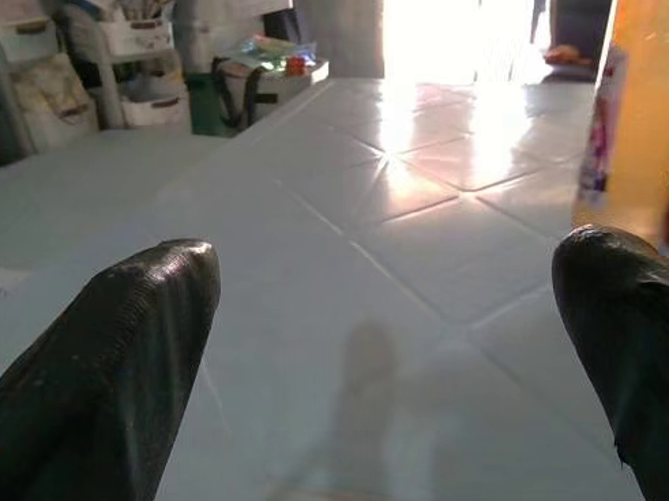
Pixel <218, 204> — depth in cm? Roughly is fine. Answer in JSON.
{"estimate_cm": 40}
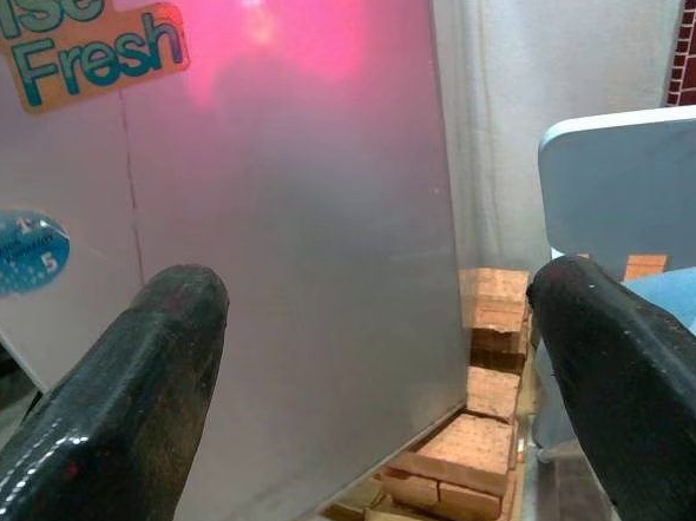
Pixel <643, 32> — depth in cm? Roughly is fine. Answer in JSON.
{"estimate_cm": 71}
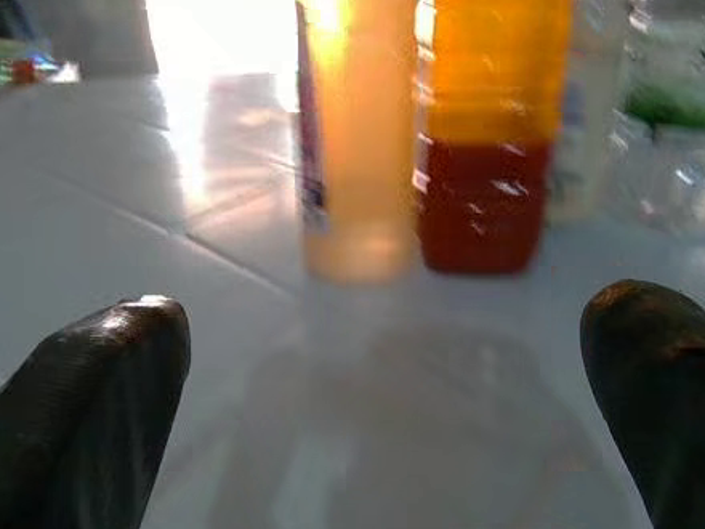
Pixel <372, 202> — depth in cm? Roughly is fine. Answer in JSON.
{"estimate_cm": 27}
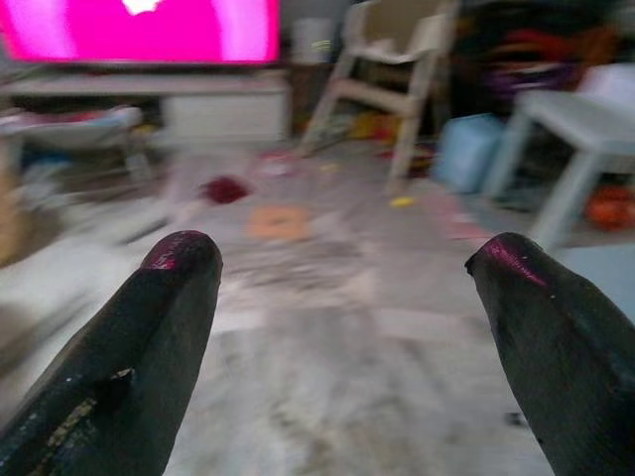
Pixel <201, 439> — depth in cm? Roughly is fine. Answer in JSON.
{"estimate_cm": 87}
